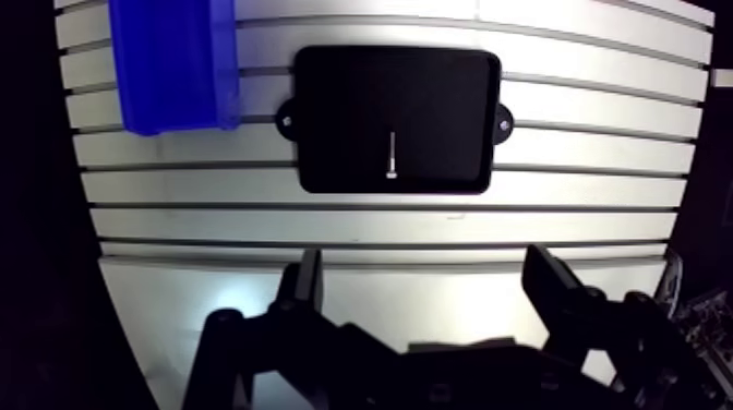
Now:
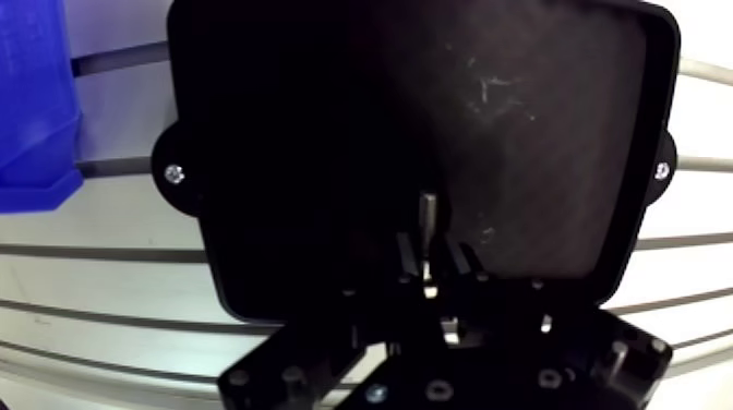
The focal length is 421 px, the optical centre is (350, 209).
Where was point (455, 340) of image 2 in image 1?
[410, 213]
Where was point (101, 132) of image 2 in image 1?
[250, 102]
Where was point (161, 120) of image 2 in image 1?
[281, 98]
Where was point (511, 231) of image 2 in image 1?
[430, 152]
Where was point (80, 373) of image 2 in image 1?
[187, 253]
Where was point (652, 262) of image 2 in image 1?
[512, 179]
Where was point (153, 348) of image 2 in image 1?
[248, 223]
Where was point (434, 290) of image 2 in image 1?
[394, 175]
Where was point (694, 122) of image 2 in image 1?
[526, 103]
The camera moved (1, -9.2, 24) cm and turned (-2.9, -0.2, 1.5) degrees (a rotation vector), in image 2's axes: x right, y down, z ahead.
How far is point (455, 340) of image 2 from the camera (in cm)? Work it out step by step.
Same point in image 1: (410, 213)
Lens distortion: too large to triangulate
Depth by eye ≈ 21.6 cm
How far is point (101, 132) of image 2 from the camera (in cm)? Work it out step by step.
Same point in image 1: (250, 102)
Lens distortion: too large to triangulate
Depth by eye ≈ 16.5 cm
